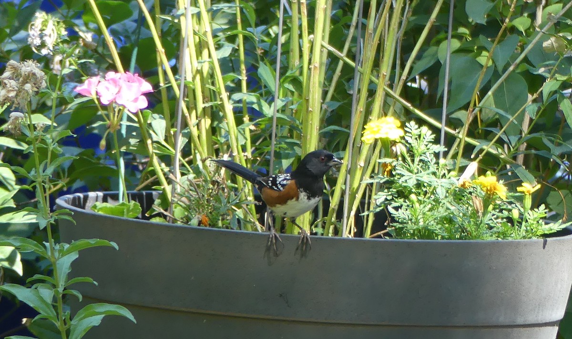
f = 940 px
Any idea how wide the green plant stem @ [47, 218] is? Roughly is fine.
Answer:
roughly 5 mm
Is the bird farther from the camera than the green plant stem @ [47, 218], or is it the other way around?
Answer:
the bird
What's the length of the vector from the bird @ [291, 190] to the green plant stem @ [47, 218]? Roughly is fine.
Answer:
roughly 344 mm
